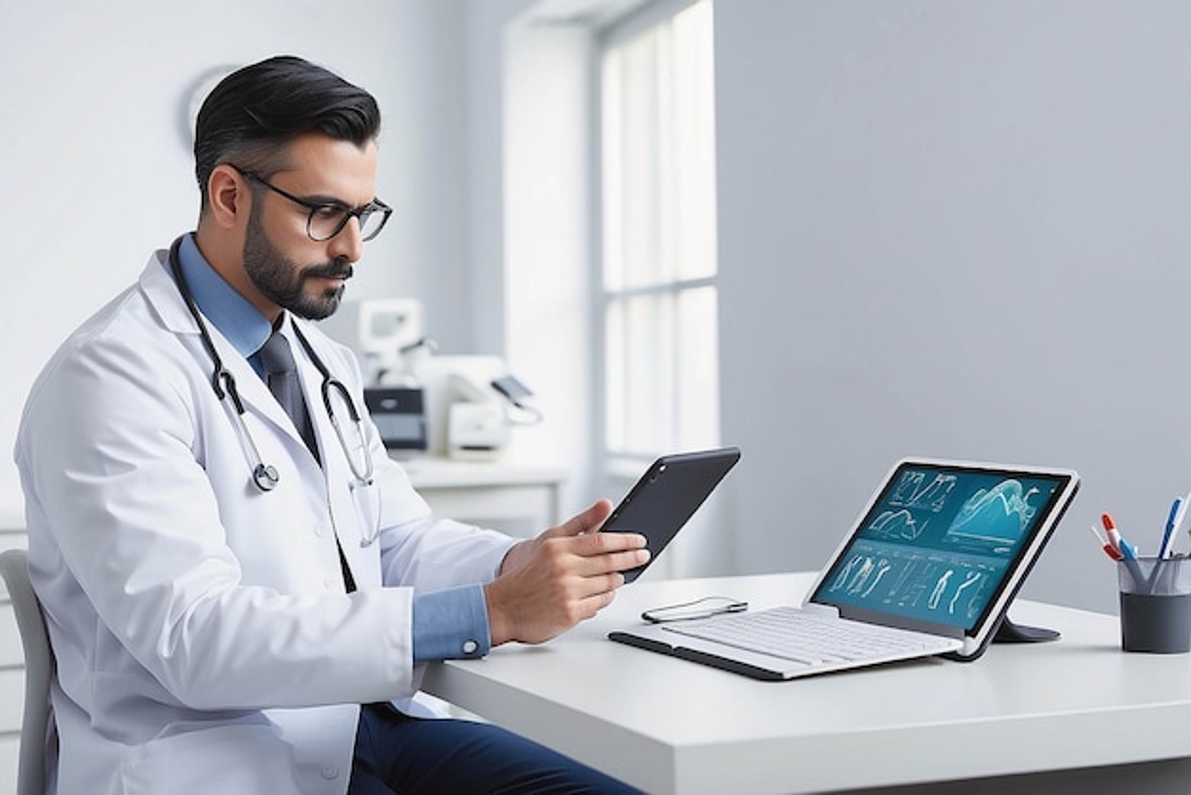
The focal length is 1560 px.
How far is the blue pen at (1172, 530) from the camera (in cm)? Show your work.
Edges: (1188, 493), (1162, 559)
Actual size parallel to the image plane ≈ 6.6 cm
Apparent size = √((1188 − 1162)² + (559 − 493)²) = 71 px
Depth = focal length × actual size / apparent size = 1560 × 6.6 / 71 = 145.0 cm
